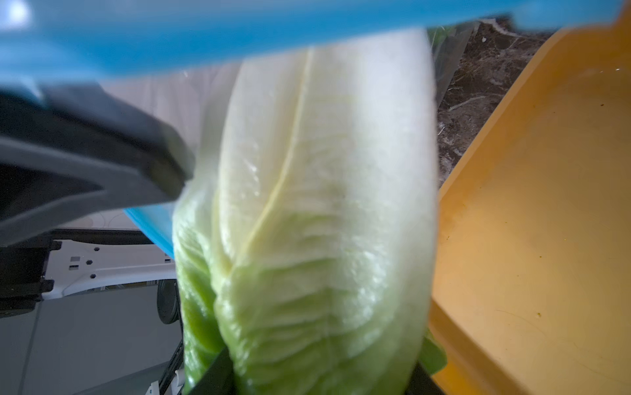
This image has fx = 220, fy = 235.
Depth of the spot at [512, 245] from the viewer? I need it in m. No need to be exact. Answer in JSON.
Answer: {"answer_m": 0.24}
What is the distance between the camera and the spot at [563, 227]? I need it in m. No need to be exact. Answer in JSON.
Answer: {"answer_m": 0.22}
What's the distance to the spot at [546, 107] from the camera position? I need it in m. No need to be exact. Answer in JSON.
Answer: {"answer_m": 0.23}
Tell me the distance from the camera to the spot at [482, 112]. I need it in m. No need to be exact. Answer in JSON.
Answer: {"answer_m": 0.28}
Work out which of the spot at [531, 247] and the spot at [569, 33] is closer to the camera. Answer in JSON.
Answer: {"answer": "spot at [569, 33]"}
Need depth of the spot at [458, 140] from the camera. I need it in m. No need to be exact. Answer in JSON.
Answer: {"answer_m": 0.30}
Straight-line distance, the spot at [458, 140] to the spot at [569, 33]? I need it in m. No need to be exact. Answer in JSON.
Answer: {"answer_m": 0.13}
